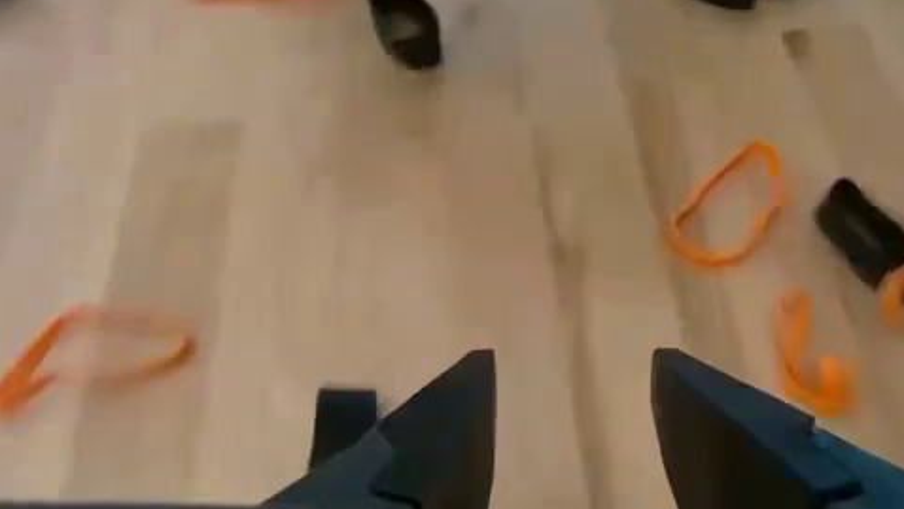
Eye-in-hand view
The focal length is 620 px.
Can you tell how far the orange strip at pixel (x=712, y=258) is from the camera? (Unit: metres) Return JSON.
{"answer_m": 0.263}

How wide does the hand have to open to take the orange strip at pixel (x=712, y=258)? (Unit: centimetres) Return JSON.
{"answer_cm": 3.7}

